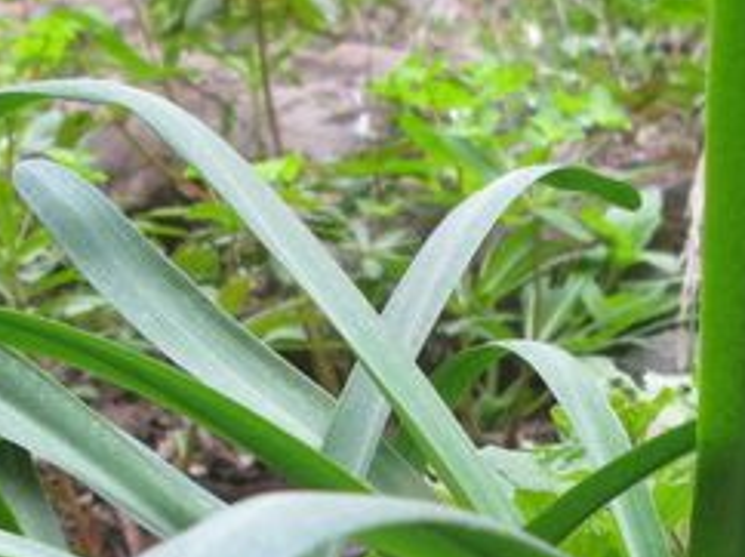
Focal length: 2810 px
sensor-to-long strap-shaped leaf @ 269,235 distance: 765 mm.
